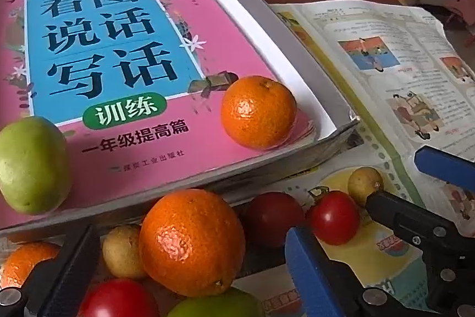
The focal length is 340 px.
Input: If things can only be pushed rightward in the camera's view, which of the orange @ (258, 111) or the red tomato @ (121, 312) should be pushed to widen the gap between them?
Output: The orange.
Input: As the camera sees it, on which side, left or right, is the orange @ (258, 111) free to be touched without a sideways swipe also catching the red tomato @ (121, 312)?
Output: Right.
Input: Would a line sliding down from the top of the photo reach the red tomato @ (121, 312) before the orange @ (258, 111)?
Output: No.
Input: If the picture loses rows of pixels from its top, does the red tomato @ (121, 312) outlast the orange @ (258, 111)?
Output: Yes.
